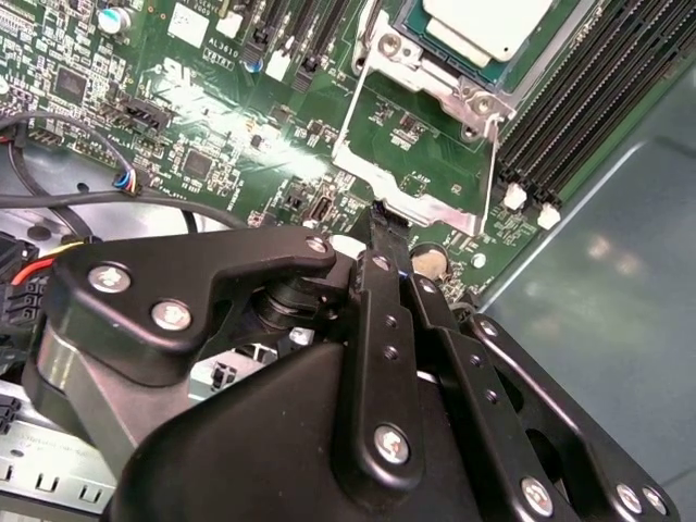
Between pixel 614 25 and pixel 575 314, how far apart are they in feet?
0.382

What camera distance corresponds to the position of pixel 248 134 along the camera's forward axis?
19.0 cm

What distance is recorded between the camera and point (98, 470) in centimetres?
18.7

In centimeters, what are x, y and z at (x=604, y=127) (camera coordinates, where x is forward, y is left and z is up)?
(18.7, -11.3, 5.7)

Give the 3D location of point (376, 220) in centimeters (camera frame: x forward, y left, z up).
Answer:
(15.9, -1.1, 1.4)

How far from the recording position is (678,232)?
0.154 m

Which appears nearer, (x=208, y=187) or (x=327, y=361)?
(x=327, y=361)

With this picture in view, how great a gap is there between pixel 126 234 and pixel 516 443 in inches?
8.76

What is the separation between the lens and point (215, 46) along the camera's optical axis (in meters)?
0.171

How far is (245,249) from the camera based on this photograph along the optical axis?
0.319 ft

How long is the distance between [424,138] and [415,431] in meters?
0.150

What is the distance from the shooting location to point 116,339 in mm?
65

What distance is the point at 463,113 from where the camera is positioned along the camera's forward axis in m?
0.182

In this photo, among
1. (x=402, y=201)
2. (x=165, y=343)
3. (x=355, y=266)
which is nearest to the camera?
(x=165, y=343)

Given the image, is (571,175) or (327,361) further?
(571,175)

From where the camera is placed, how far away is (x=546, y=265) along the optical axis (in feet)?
0.683

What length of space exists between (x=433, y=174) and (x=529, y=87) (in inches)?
2.10

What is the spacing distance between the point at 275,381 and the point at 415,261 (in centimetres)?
15.6

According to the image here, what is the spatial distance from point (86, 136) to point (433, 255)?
6.72 inches

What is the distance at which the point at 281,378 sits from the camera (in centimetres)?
7.4

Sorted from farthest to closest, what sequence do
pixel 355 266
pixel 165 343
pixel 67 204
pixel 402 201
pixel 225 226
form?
pixel 225 226, pixel 67 204, pixel 402 201, pixel 355 266, pixel 165 343

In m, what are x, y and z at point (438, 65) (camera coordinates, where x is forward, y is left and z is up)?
(0.172, -0.037, 0.078)
